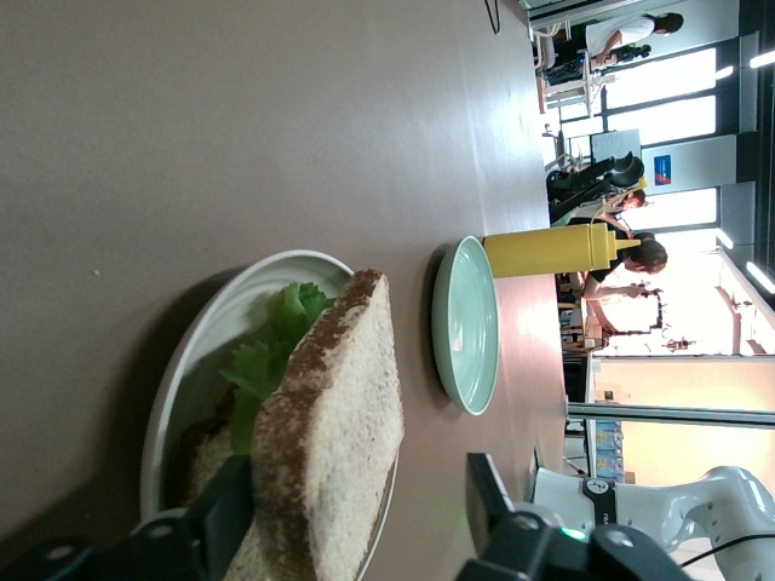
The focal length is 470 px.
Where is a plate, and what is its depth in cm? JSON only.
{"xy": [464, 314], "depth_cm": 57.1}
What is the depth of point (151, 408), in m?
0.191
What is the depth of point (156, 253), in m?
0.198
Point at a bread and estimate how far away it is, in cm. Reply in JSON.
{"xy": [329, 430], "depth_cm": 14.7}
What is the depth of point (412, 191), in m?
0.459
